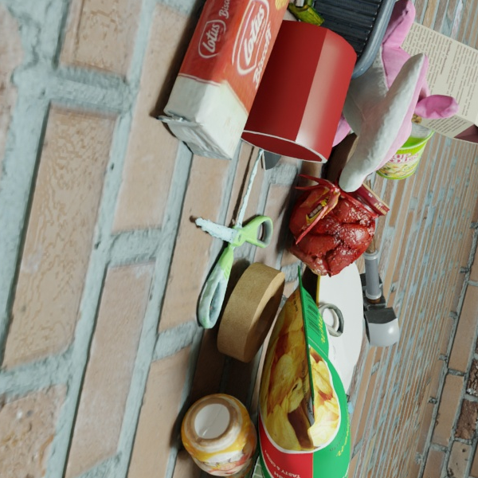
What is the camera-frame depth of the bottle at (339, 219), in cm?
79.7
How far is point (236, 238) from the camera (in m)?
0.651
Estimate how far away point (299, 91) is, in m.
0.597
